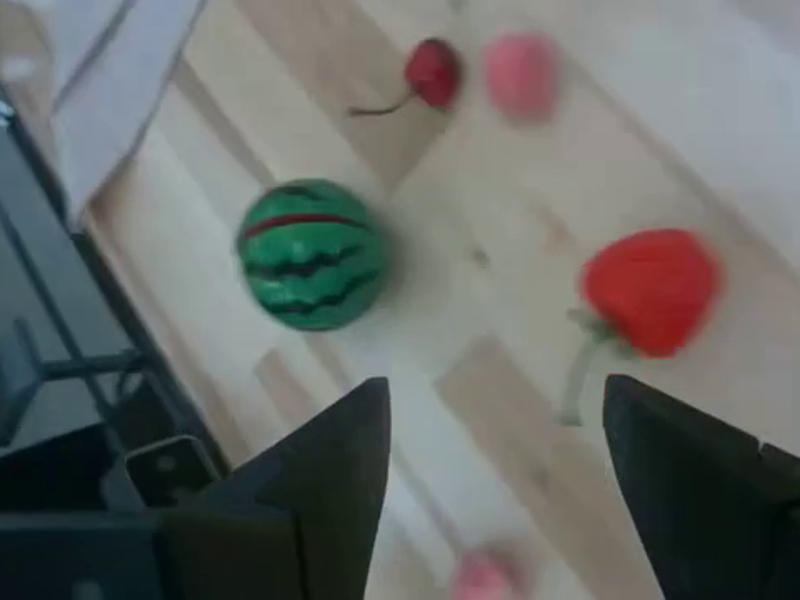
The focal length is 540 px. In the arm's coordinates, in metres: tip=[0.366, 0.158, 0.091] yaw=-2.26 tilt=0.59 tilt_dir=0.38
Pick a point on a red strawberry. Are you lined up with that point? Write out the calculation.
Red strawberry: pixel (650, 287)
Spot straight below the gripper: (616, 332)
Gap right in the image ~ 0.017 m
Gap up in the image ~ 0.019 m
Image right, in the arm's axes = (cos(yaw), sin(yaw)) = (cos(-2.26), sin(-2.26)) = (-0.636, -0.772)
Image up, in the arm's axes = (-sin(yaw), cos(yaw)) = (0.772, -0.636)
Move = gap right * image right + gap up * image up = 0.017 * (-0.636, -0.772) + 0.019 * (0.772, -0.636) = (0.004, -0.025) m
Goal = tip + move = (0.366, 0.158) + (0.004, -0.025) = (0.370, 0.133) m
Distance to move = sqrt(0.004**2 + (-0.025)**2) = 0.025 m
Lined up (within 0.02 m)? 0.025 >= 0.02, so no
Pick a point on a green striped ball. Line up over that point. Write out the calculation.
Green striped ball: pixel (312, 252)
Spot straight below the gripper: (616, 332)
Gap right in the image ~ -0.097 m
Gap up in the image ~ 0.029 m
Image right, in the arm's axes = (cos(yaw), sin(yaw)) = (cos(-2.26), sin(-2.26)) = (-0.636, -0.772)
Image up, in the arm's axes = (-sin(yaw), cos(yaw)) = (0.772, -0.636)
Move = gap right * image right + gap up * image up = -0.097 * (-0.636, -0.772) + 0.029 * (0.772, -0.636) = (0.084, 0.056) m
Goal = tip + move = (0.366, 0.158) + (0.084, 0.056) = (0.450, 0.214) m
Distance to move = sqrt(0.084**2 + 0.056**2) = 0.101 m
Lined up to begin with (within 0.02 m)? 0.101 >= 0.02, so no
